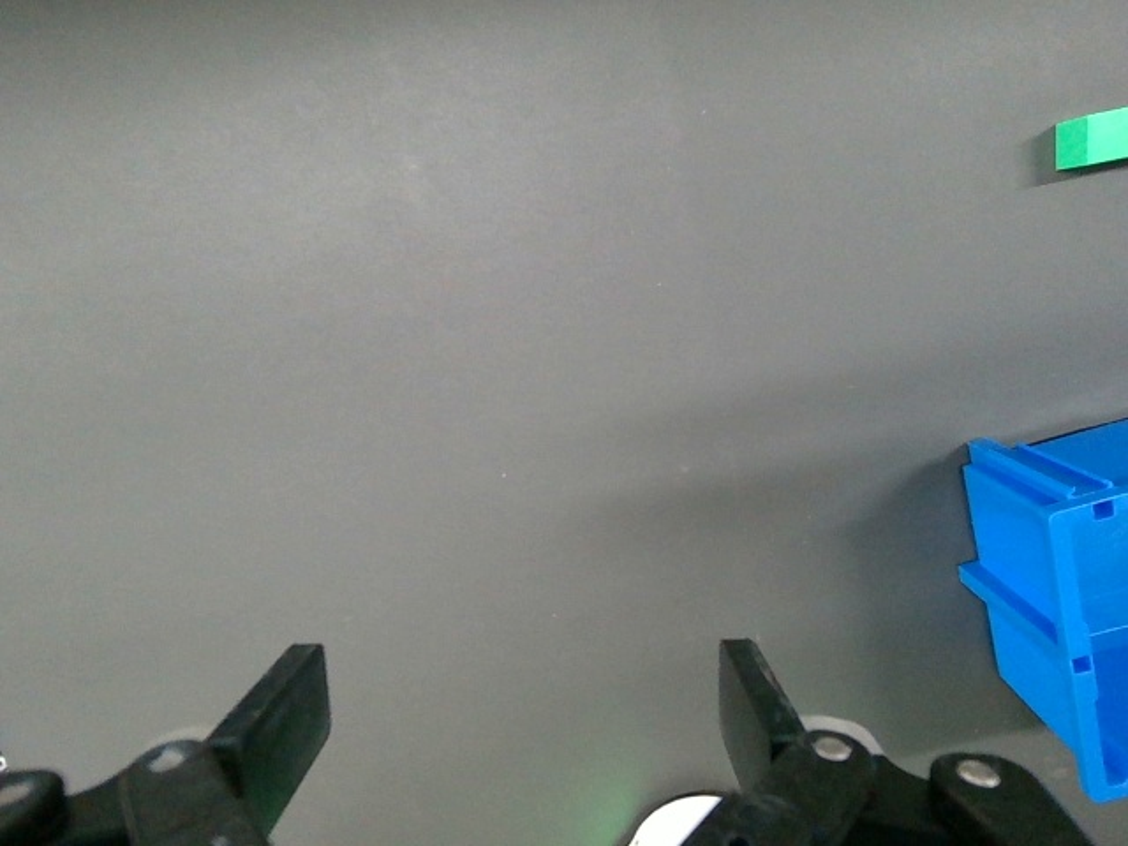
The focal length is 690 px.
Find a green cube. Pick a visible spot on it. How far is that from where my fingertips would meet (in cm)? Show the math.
Where the fingertips would meet: pixel (526, 688), depth ≈ 16.4 cm
Green cube: pixel (1095, 140), depth ≈ 51.5 cm
Forward = object depth − fingertip depth = 51.5 − 16.4 = 35.1 cm
Right of the fingertips ≈ 41.0 cm
Down from the fingertips ≈ -28.3 cm
Distance = √(forward² + right² + down²) = √(35.1² + 41.0² + (-28.3)²) = 60.9 cm
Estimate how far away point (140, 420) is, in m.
0.591
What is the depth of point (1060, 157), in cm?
53.3
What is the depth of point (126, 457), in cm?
59.9
